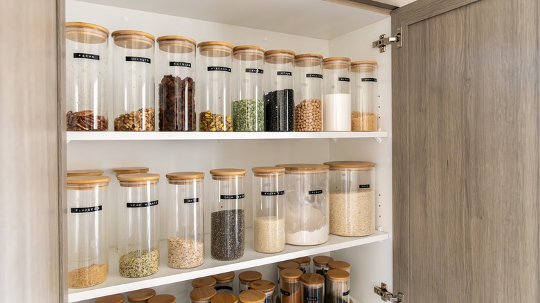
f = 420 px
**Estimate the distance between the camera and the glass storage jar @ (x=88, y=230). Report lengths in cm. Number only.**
104

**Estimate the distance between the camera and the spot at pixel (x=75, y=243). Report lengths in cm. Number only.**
102

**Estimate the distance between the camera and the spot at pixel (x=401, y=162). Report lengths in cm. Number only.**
136

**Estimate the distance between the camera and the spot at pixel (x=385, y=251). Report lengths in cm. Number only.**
144

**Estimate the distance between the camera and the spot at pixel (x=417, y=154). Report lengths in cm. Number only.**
130

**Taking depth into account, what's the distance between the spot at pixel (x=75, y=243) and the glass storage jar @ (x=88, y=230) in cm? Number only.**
4

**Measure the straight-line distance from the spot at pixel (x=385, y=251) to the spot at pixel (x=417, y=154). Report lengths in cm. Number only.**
36

